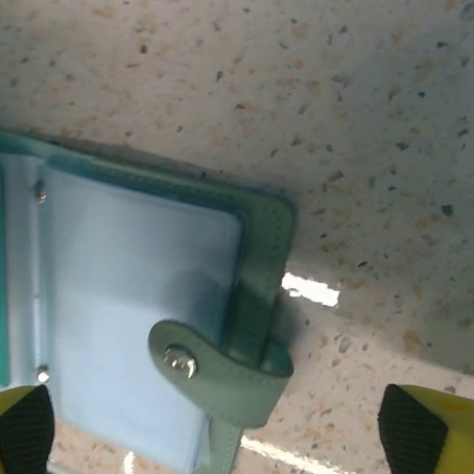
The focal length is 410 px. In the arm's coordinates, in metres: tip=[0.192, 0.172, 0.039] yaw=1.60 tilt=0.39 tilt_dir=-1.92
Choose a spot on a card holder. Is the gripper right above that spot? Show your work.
Card holder: at (123, 279)
Where the gripper would land: (231, 380)
Offset right in the picture ~ -0.039 m
Offset up in the picture ~ 0.017 m
Picture right, in the arm's axes = (cos(yaw), sin(yaw)) = (cos(1.60), sin(1.60)) = (-0.029, 1.000)
Picture up, in the arm's axes = (-sin(yaw), cos(yaw)) = (-1.000, -0.029)
Move = offset right * picture right + offset up * picture up = -0.039 * (-0.029, 1.000) + 0.017 * (-1.000, -0.029) = (-0.016, -0.039) m
Goal = tip + move = (0.192, 0.172) + (-0.016, -0.039) = (0.176, 0.133) m
Length of the move = sqrt((-0.016)**2 + (-0.039)**2) = 0.042 m
Lined up (within 0.02 m)? 0.042 >= 0.02, so no
